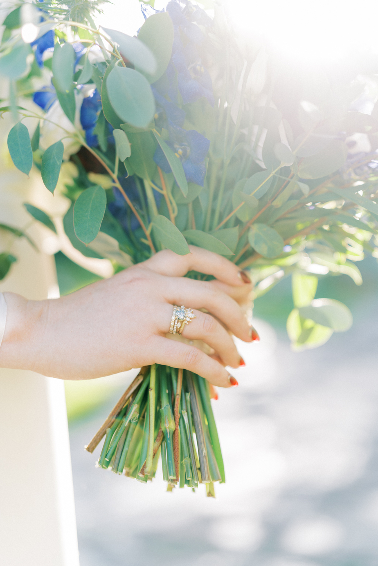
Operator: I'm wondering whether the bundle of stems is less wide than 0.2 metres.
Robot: Yes.
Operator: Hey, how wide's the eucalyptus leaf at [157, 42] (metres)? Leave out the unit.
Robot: 0.023
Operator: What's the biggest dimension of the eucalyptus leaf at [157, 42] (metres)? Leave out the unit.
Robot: 0.043
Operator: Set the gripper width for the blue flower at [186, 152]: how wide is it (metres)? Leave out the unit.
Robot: 0.040
